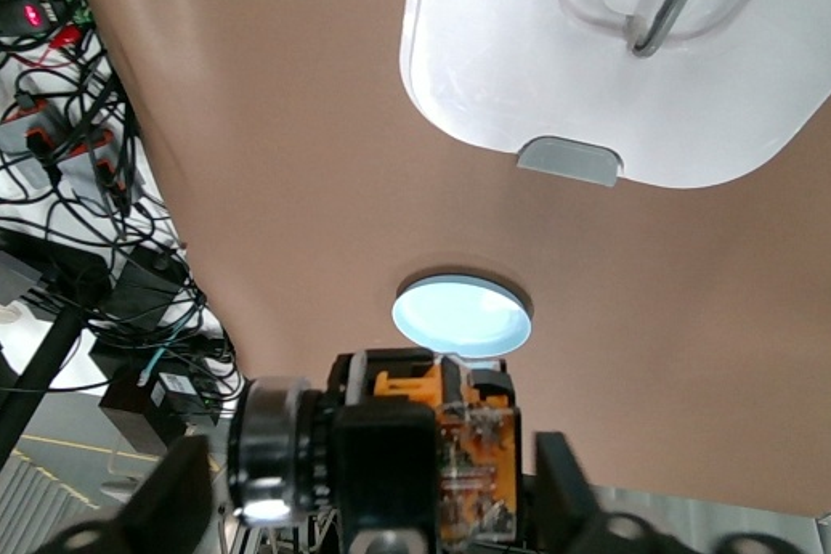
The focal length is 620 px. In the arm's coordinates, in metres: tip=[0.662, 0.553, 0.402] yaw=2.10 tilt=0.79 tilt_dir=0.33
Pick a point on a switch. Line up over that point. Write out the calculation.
Switch: at (451, 456)
Going straight down, the gripper lands at: (371, 451)
Offset right in the picture ≈ 0.021 m
Offset up in the picture ≈ 0.004 m
Picture right, in the arm's axes = (cos(yaw), sin(yaw)) = (cos(2.10), sin(2.10)) = (-0.505, 0.863)
Picture up, in the arm's axes = (-sin(yaw), cos(yaw)) = (-0.863, -0.505)
Move = offset right * picture right + offset up * picture up = 0.021 * (-0.505, 0.863) + 0.004 * (-0.863, -0.505) = (-0.014, 0.016) m
Goal = tip + move = (0.662, 0.553) + (-0.014, 0.016) = (0.648, 0.569) m
Length of the move = sqrt((-0.014)^2 + 0.016^2) = 0.021 m
Lined up already (within 0.02 m)? 0.021 >= 0.02, so no
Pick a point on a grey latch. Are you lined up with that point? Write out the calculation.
Grey latch: at (568, 159)
Going straight down, the gripper lands at: (371, 451)
Offset right in the picture ≈ 0.068 m
Offset up in the picture ≈ -0.115 m, after correcting for the viewing angle (in raw pixels, the point is above the landing spot)
Picture right, in the arm's axes = (cos(yaw), sin(yaw)) = (cos(2.10), sin(2.10)) = (-0.505, 0.863)
Picture up, in the arm's axes = (-sin(yaw), cos(yaw)) = (-0.863, -0.505)
Move = offset right * picture right + offset up * picture up = 0.068 * (-0.505, 0.863) + (-0.115) * (-0.863, -0.505) = (0.065, 0.117) m
Goal = tip + move = (0.662, 0.553) + (0.065, 0.117) = (0.727, 0.670) m
Length of the move = sqrt(0.065^2 + 0.117^2) = 0.134 m
Lined up (within 0.02 m)? 0.134 >= 0.02, so no
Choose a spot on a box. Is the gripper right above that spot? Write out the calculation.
Box: at (666, 32)
Going straight down, the gripper lands at: (371, 451)
Offset right in the picture ≈ 0.092 m
Offset up in the picture ≈ 0.001 m
Picture right, in the arm's axes = (cos(yaw), sin(yaw)) = (cos(2.10), sin(2.10)) = (-0.505, 0.863)
Picture up, in the arm's axes = (-sin(yaw), cos(yaw)) = (-0.863, -0.505)
Move = offset right * picture right + offset up * picture up = 0.092 * (-0.505, 0.863) + 0.001 * (-0.863, -0.505) = (-0.047, 0.079) m
Goal = tip + move = (0.662, 0.553) + (-0.047, 0.079) = (0.615, 0.632) m
Length of the move = sqrt((-0.047)^2 + 0.079^2) = 0.092 m
Lined up (within 0.02 m)? 0.092 >= 0.02, so no
